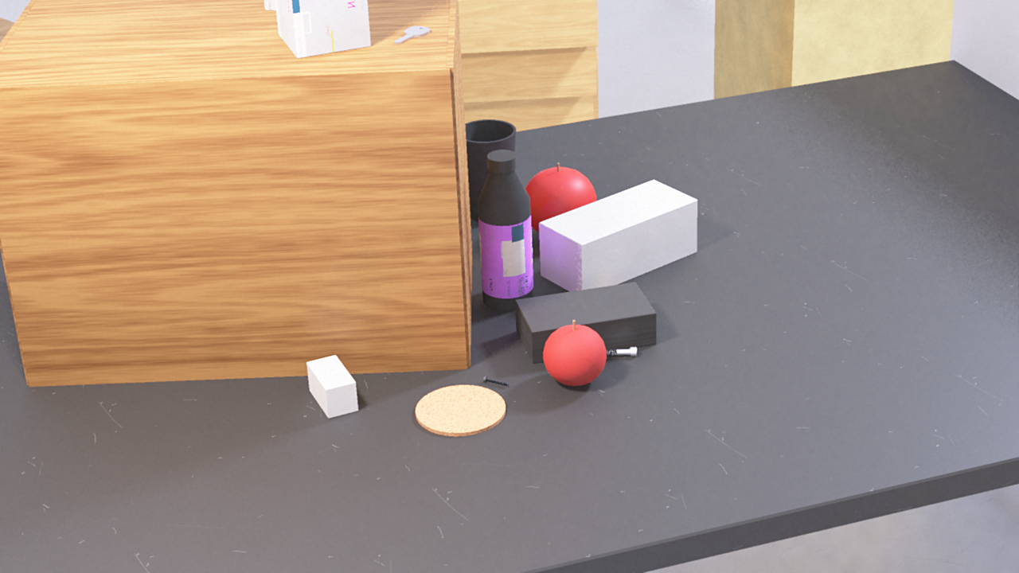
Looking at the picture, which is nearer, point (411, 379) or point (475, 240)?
point (411, 379)

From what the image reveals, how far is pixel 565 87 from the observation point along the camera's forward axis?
3095mm

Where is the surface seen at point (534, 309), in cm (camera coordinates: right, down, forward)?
(2.5, 2.4, 178.0)

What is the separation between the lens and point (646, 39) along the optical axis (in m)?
4.32

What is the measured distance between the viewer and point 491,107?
318.5cm

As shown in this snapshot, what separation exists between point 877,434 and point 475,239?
0.57 meters

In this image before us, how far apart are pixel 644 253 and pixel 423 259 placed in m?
0.31

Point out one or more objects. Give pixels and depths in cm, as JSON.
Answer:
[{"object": "block", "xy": [332, 387], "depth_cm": 166.9}, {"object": "coaster", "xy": [460, 411], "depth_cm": 167.7}]

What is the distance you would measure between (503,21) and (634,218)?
3.813 ft

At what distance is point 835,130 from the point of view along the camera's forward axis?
2.25 metres

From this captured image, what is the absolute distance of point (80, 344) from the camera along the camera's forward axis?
1.74 meters

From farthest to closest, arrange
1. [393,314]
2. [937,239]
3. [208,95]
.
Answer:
[937,239] → [393,314] → [208,95]

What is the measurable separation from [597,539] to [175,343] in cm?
49.6

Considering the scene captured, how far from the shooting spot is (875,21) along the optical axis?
321.2 cm

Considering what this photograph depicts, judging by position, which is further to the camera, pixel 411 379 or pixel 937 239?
pixel 937 239

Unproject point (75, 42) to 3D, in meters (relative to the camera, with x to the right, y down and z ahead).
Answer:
(-0.421, -0.237, 1.711)

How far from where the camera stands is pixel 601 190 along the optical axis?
2.12 metres

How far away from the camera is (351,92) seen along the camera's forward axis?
5.300 ft
